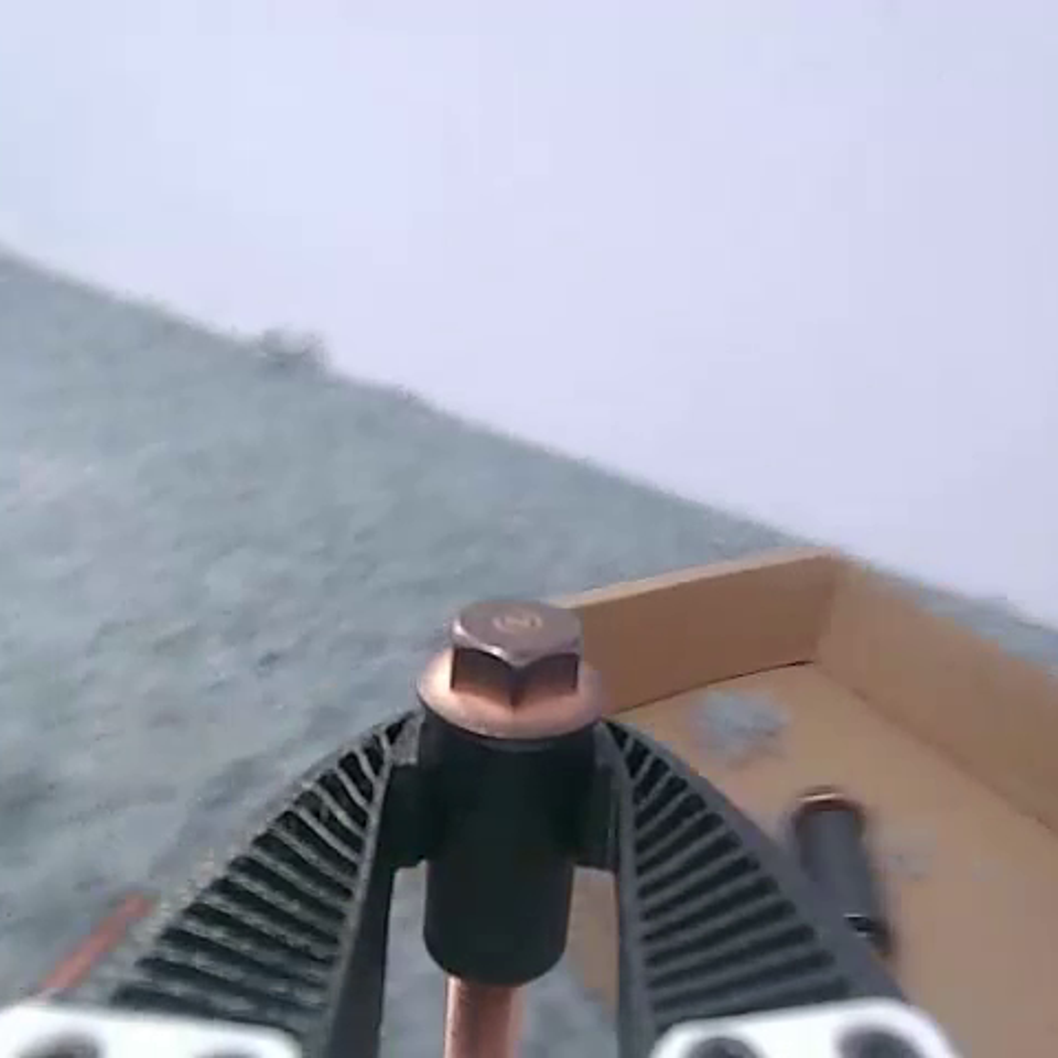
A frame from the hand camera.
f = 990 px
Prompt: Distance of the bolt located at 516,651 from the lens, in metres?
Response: approximately 0.106 metres

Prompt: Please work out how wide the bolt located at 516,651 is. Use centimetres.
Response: approximately 1.4 centimetres

